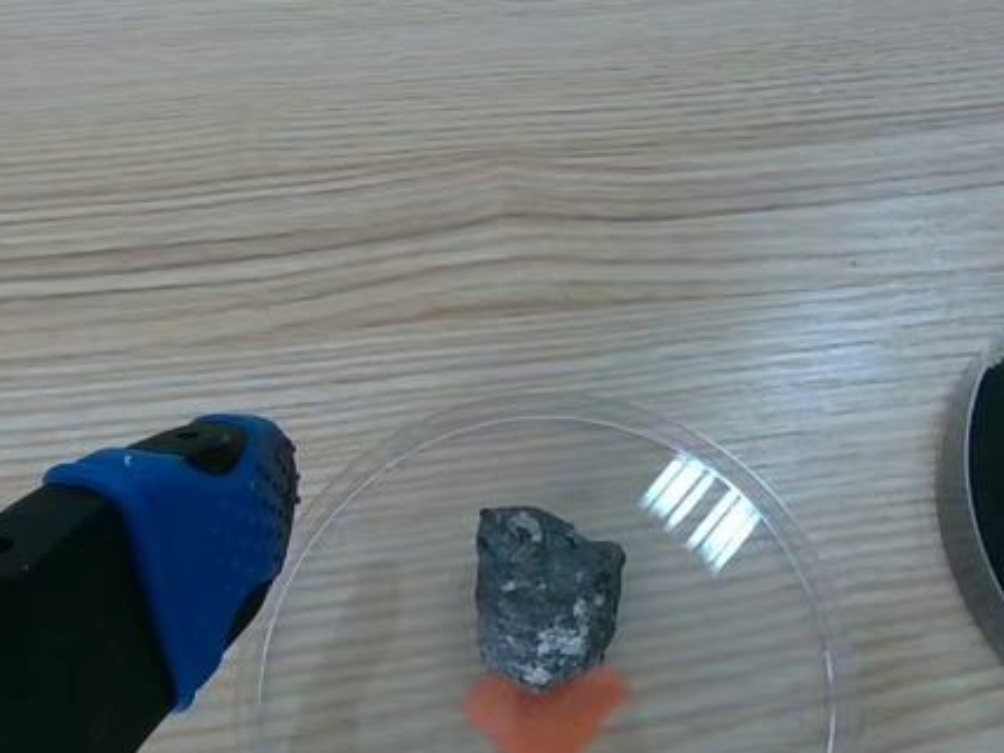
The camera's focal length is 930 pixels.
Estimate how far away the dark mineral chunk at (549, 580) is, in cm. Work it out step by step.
True span: about 2.6 cm
Opposite edges: (545, 688), (552, 517)
Apparent span = sqrt((552 - 545)^2 + (688 - 517)^2) = 171 px
Distance from the camera = focal length * true span / apparent span = 930 * 2.6 / 171 = 14.1 cm
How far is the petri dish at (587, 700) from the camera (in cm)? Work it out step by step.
True span: about 9.8 cm
Opposite edges: (243, 700), (849, 700)
Apparent span = 849 - 243 = 606 px
Distance from the camera = focal length * true span / apparent span = 930 * 9.8 / 606 = 15.0 cm
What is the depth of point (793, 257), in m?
0.17
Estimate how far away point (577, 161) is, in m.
0.18
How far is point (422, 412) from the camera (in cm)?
16.3
